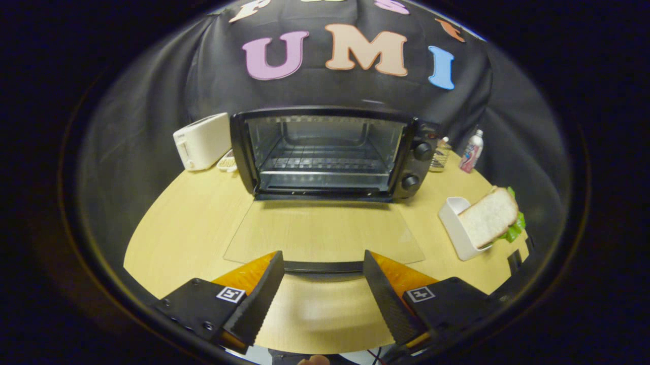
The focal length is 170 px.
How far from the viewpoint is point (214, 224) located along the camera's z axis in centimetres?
25.6

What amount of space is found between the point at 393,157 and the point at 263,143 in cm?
23.7

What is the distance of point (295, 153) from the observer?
0.380 meters

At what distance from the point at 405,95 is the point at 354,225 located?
2.251ft

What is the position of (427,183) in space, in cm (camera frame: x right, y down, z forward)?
(26.8, -1.9, 39.6)

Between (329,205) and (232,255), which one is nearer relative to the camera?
(232,255)

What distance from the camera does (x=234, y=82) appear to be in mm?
488

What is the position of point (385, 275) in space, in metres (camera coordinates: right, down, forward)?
(0.039, 0.069, 0.097)

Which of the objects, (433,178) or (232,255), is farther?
(433,178)

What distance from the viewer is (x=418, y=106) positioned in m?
0.600

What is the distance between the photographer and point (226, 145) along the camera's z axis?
18.64 inches

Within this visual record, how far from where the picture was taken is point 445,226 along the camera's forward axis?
0.896 ft

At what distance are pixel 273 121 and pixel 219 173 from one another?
290 millimetres

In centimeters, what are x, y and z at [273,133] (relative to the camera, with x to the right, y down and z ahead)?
(-12.2, -14.3, 33.7)

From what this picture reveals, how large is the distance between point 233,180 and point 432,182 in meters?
0.528

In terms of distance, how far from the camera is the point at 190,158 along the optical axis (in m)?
0.359

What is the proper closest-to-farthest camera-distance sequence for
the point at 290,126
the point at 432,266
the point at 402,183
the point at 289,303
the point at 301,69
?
the point at 289,303
the point at 432,266
the point at 402,183
the point at 290,126
the point at 301,69

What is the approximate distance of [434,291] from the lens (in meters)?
0.060

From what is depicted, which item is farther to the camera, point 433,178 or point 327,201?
point 433,178

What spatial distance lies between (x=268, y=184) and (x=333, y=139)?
0.233 meters

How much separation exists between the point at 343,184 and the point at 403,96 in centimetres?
60.8

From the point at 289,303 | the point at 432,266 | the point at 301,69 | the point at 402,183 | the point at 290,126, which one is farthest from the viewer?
the point at 301,69

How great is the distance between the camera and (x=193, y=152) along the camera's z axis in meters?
0.347
